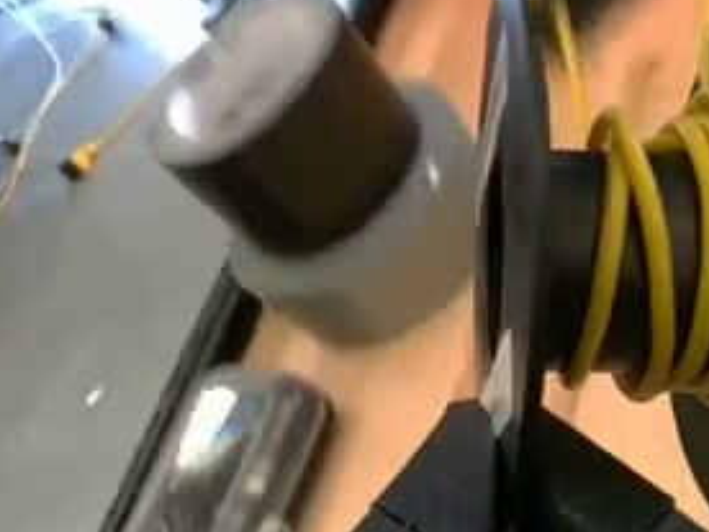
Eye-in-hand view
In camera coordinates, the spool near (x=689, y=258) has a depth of 9.6 cm.
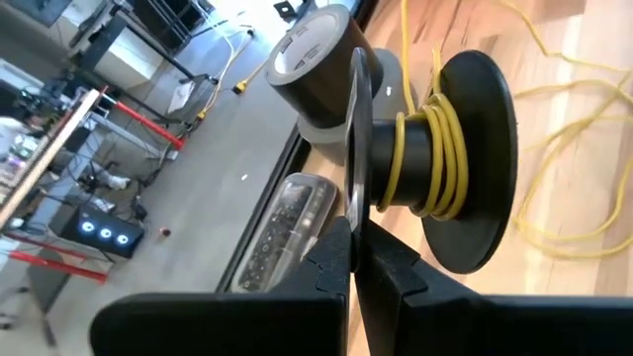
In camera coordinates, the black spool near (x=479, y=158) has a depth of 9.5 cm.
